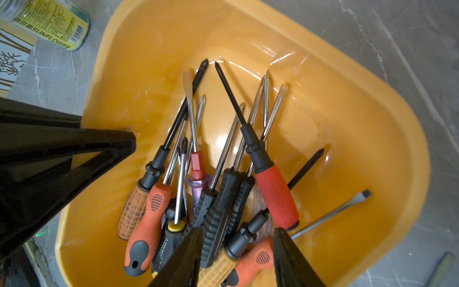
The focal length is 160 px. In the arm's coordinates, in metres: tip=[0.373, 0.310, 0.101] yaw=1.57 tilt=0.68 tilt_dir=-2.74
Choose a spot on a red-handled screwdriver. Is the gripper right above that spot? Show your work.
Red-handled screwdriver: at (275, 196)
Where the gripper would land: (254, 208)
Gap right in the image ~ 0.023 m
Gap up in the image ~ 0.018 m
Image right, in the arm's axes = (cos(yaw), sin(yaw)) = (cos(1.57), sin(1.57)) = (0.001, 1.000)
Image up, in the arm's axes = (-sin(yaw), cos(yaw)) = (-1.000, 0.001)
Move = gap right * image right + gap up * image up = 0.023 * (0.001, 1.000) + 0.018 * (-1.000, 0.001) = (-0.018, 0.023) m
Target = tip + move = (0.373, 0.310) + (-0.018, 0.023) = (0.355, 0.333) m
Length of the move = sqrt((-0.018)**2 + 0.023**2) = 0.029 m
Lined up (within 0.02 m)? 0.029 >= 0.02, so no
